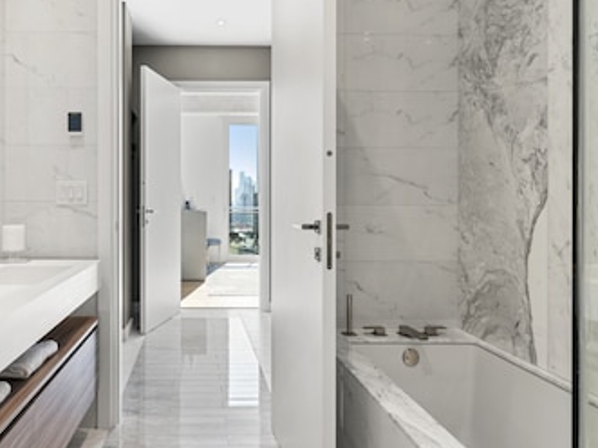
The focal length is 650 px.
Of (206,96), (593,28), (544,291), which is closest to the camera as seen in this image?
(593,28)

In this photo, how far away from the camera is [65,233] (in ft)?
9.41

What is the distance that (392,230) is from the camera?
2.96 m

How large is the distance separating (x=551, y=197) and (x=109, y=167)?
178 cm

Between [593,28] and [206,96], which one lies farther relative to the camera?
[206,96]

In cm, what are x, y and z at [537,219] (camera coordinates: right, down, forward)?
(81, -2, 243)

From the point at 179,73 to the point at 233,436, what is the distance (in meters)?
4.15

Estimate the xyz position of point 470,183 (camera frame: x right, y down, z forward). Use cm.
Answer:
(71, -17, 288)

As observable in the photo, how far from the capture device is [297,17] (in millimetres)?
2367

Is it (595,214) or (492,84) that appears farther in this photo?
(492,84)

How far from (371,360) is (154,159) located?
3166 millimetres

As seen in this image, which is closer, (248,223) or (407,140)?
(407,140)

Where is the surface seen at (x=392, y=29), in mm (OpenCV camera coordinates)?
(399, -852, 2921)

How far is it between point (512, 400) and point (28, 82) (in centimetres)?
237

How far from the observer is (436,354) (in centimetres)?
271

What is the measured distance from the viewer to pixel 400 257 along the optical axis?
297 cm

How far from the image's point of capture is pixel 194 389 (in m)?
3.60

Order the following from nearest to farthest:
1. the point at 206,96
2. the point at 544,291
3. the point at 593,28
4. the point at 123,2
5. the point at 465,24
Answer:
the point at 593,28 → the point at 544,291 → the point at 465,24 → the point at 123,2 → the point at 206,96

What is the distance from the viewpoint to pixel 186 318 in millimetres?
5676

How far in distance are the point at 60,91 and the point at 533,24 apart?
1944 mm

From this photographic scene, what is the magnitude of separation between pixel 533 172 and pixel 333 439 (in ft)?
3.83

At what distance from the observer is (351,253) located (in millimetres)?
2941

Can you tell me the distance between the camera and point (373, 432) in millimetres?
2102
